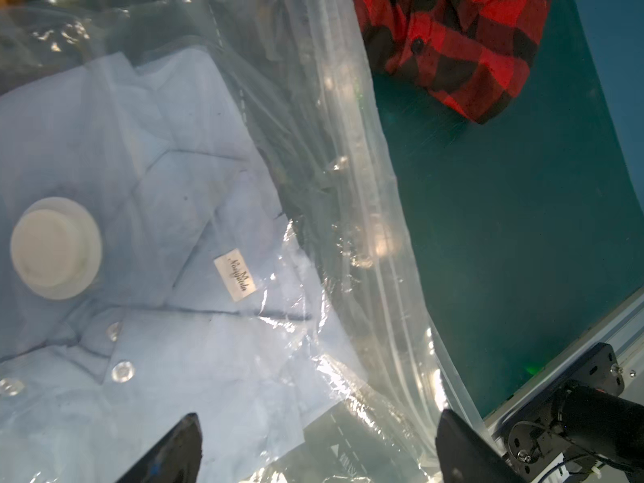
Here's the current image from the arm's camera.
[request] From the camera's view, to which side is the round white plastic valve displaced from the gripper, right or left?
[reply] left
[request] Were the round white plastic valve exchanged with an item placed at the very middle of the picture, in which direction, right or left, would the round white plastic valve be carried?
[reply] right
